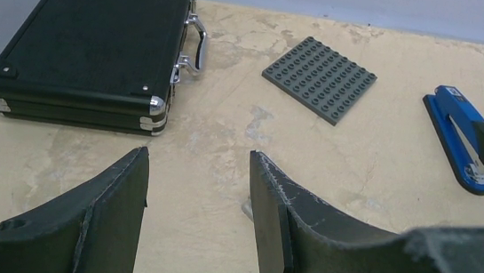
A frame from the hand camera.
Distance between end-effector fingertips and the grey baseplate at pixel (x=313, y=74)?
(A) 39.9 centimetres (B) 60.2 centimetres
(A)
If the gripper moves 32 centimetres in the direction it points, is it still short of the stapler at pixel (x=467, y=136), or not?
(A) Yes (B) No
(B)
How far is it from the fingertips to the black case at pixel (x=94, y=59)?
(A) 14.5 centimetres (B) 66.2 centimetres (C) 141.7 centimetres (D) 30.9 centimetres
(D)
